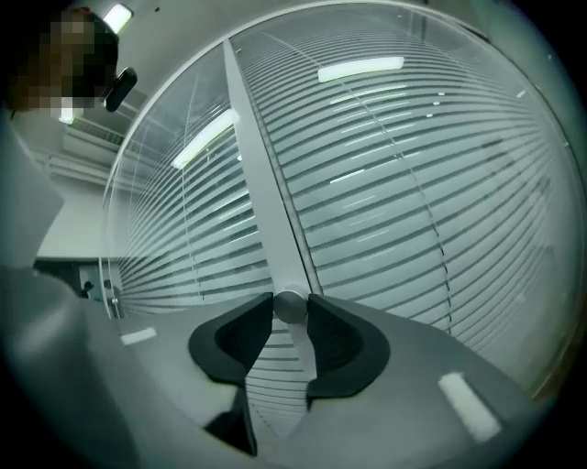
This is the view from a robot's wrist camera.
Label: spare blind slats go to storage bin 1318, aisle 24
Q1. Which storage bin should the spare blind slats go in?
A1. The spare blind slats should go in storage bin 1318.

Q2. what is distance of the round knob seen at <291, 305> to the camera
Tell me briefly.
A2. Looks like 104 millimeters.

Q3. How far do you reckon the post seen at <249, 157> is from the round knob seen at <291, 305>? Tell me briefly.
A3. It comes to 157 millimeters.

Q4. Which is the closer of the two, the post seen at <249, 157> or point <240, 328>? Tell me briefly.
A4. Point <240, 328> is closer to the camera.

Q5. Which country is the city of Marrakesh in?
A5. Marrakesh is in Morocco.

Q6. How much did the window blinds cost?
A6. Can't tell from the photo

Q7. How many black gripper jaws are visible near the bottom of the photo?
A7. Two jaws

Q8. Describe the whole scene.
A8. A wide, fisheye view shows a glass panel with pale horizontal slats filling most of the picture and a light-coloured post running down the middle. Dark gripper jaws sit near the bottom, on either side of a round grey part. Bright lights show overhead, and part of a person with a blurred-out face is at the upper left.

